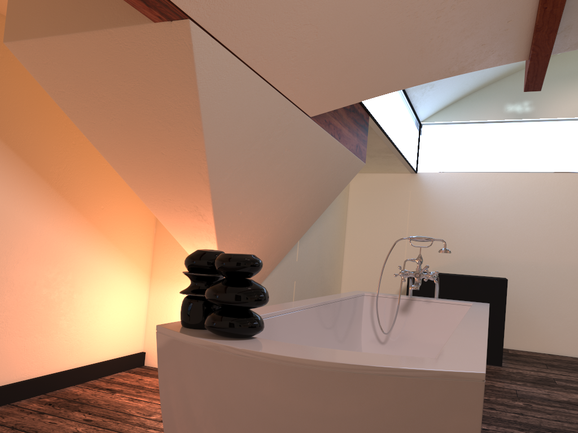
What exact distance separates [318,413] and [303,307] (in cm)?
101

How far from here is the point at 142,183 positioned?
2.42m

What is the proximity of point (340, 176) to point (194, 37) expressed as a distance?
6.42 feet

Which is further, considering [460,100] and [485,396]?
[460,100]

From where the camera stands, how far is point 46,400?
8.71 ft

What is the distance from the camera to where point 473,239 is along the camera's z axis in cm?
559

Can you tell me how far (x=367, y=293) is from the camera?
306cm

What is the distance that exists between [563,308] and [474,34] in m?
3.88

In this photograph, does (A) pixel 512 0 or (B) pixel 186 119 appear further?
(A) pixel 512 0

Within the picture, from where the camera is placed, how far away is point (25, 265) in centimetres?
260

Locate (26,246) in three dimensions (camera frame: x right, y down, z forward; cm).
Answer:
(-136, 5, 259)

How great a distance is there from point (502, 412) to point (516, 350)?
2.59 m

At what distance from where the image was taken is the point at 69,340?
292 centimetres

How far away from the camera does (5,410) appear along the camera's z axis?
2450 millimetres

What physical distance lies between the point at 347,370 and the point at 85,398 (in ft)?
7.20

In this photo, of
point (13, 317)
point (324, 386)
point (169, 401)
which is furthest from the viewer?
point (13, 317)

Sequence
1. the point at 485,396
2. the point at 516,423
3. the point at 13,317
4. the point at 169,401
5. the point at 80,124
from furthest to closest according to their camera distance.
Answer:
1. the point at 485,396
2. the point at 516,423
3. the point at 13,317
4. the point at 80,124
5. the point at 169,401

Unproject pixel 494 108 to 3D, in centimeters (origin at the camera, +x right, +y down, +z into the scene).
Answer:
(232, -145, 564)

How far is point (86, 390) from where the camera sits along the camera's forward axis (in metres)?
2.87

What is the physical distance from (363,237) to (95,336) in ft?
12.1

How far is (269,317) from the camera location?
67.8 inches

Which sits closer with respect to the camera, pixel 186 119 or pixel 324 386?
pixel 324 386

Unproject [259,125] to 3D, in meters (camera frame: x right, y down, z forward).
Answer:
(-0.13, -0.50, 2.23)
